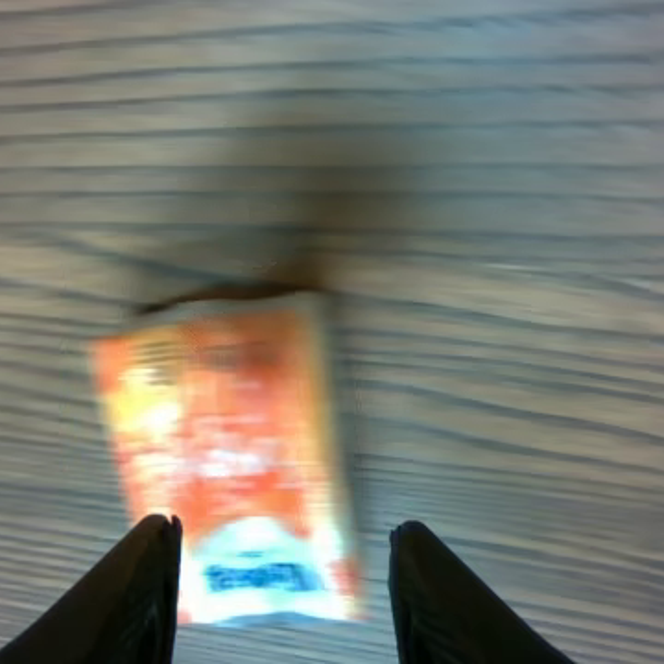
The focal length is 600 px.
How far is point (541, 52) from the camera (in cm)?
13.0
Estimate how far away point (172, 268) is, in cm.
15.0
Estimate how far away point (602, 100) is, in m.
0.131
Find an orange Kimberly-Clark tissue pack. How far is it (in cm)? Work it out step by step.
Position in the image: (211, 375)
Endpoints: (122, 480), (339, 451)
Apparent size = √((339 − 122)² + (480 − 451)²) = 219 px
Real size ≈ 4.9 cm
Distance = focal length × real size / apparent size = 600 × 4.9 / 219 = 13.4 cm
